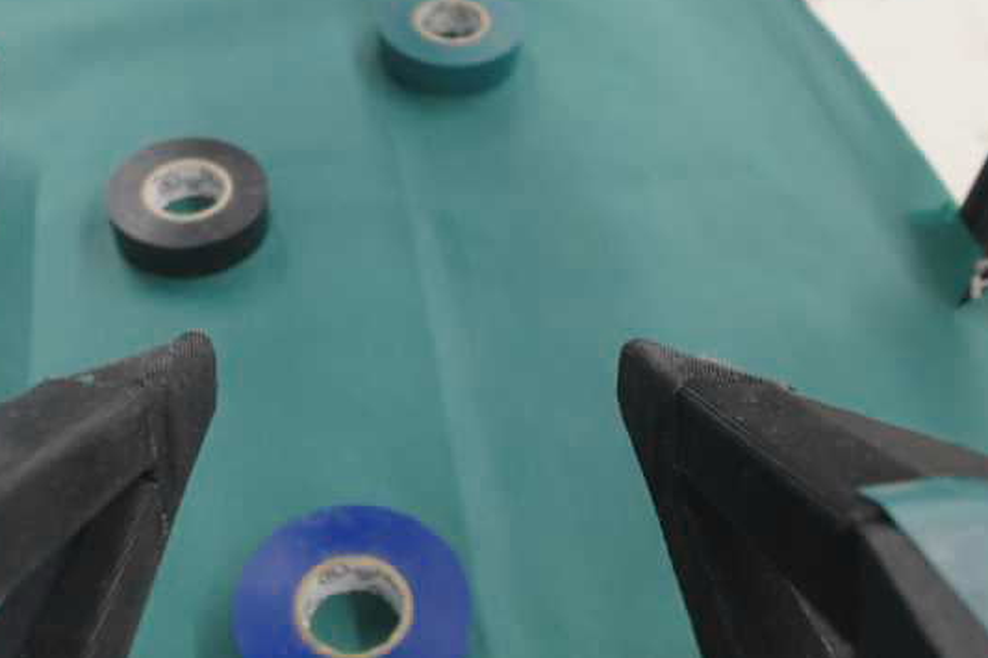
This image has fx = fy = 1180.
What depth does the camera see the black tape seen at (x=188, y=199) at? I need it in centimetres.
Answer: about 51.5 centimetres
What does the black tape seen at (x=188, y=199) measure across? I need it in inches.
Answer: about 2.5 inches
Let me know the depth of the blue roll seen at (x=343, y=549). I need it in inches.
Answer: about 15.1 inches
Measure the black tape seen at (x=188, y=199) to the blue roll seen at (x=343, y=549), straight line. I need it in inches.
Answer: about 7.8 inches
